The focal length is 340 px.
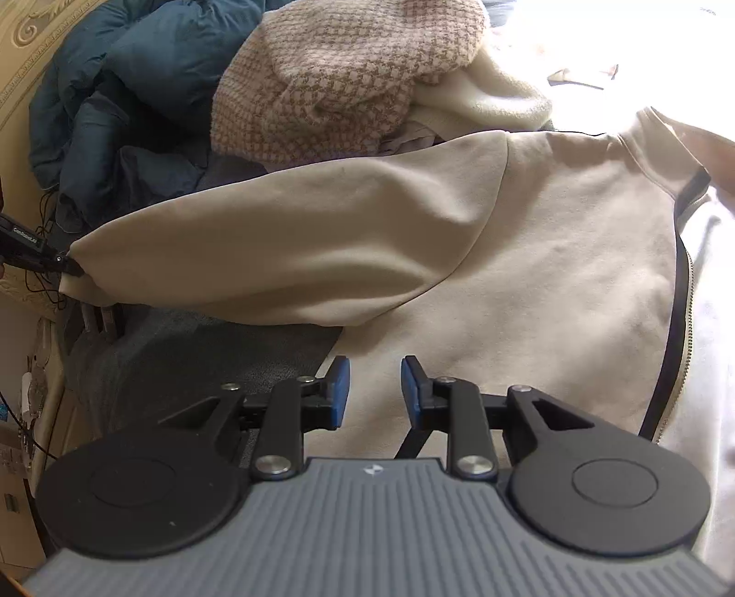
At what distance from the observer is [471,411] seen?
0.258 ft

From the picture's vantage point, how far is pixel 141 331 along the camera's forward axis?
40.3 cm

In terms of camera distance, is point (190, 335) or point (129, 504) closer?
point (129, 504)

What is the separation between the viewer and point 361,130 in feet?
1.070

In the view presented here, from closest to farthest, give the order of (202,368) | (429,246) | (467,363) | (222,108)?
(467,363) < (429,246) < (202,368) < (222,108)

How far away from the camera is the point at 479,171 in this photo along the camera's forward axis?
0.263m

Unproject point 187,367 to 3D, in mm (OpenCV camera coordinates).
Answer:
(-205, 91, 334)

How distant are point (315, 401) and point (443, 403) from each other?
0.121 ft

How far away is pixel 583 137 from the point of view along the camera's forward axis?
0.243 m

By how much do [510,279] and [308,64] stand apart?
264 millimetres

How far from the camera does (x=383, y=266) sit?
25.6 centimetres

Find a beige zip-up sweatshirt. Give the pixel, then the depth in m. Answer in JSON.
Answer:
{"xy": [528, 257], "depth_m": 0.242}

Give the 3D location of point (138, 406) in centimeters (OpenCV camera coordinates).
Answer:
(-29.2, 15.2, 33.7)

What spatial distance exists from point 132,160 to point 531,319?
64.5 centimetres

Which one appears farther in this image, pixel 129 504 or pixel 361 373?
pixel 361 373

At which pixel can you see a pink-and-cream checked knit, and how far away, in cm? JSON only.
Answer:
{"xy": [349, 78], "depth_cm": 26.8}

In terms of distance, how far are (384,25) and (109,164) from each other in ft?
1.706

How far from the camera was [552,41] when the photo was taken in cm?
32.1

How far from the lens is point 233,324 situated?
13.16 inches
